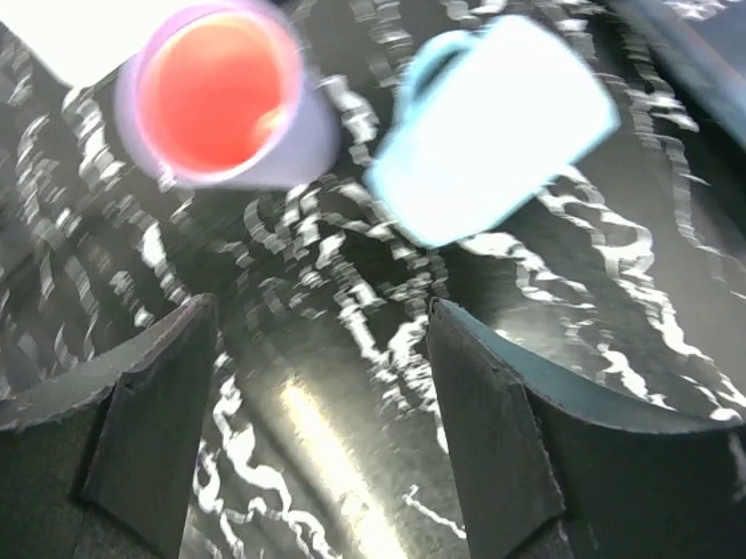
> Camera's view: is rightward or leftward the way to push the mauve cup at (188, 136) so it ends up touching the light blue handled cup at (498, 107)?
rightward
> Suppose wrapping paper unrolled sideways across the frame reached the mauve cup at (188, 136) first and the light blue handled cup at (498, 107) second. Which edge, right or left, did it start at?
left
